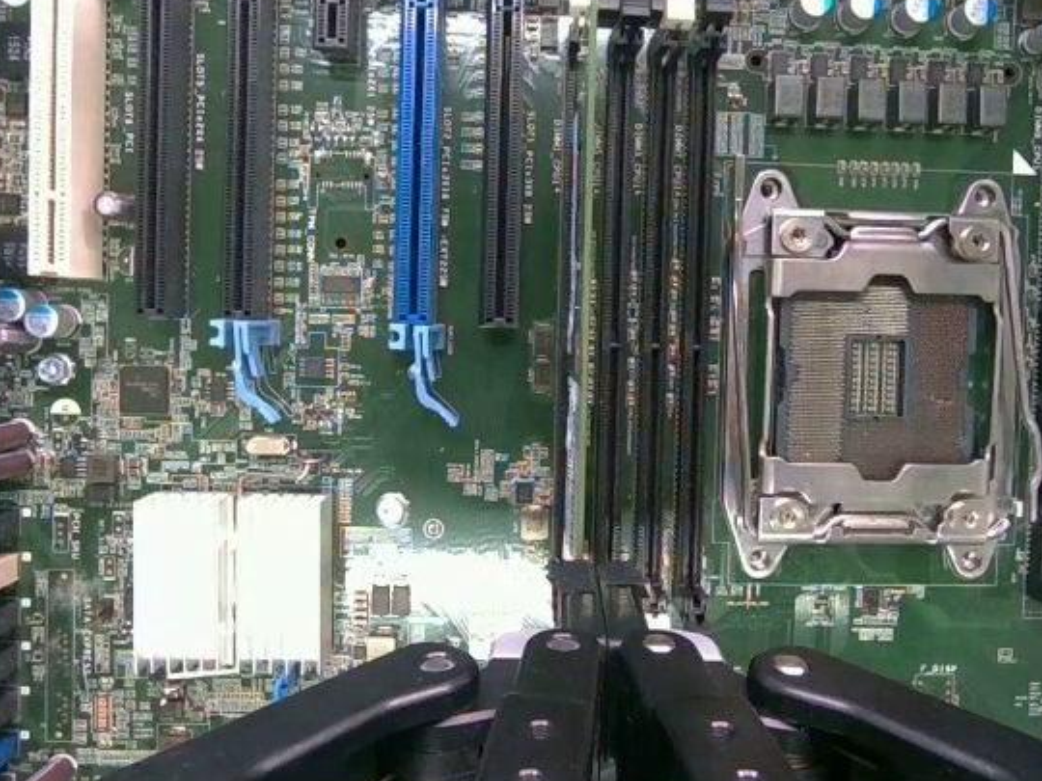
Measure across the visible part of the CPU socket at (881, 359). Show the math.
True size ≈ 8.3 cm
Opposite edges: (880, 542), (883, 212)
Size in pixels = √((883 - 880)² + (542 - 212)²) = 330 px
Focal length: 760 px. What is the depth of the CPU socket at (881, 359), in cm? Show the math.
Distance from the camera = focal length · true size / size in pixels = 760 · 8.3 / 330 = 19.1 cm
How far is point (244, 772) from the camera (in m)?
0.075
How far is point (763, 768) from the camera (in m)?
0.076
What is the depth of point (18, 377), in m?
0.184
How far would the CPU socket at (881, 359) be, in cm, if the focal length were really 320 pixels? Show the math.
Distance from the camera = focal length · true size / size in pixels = 320 · 8.3 / 330 = 8.0 cm
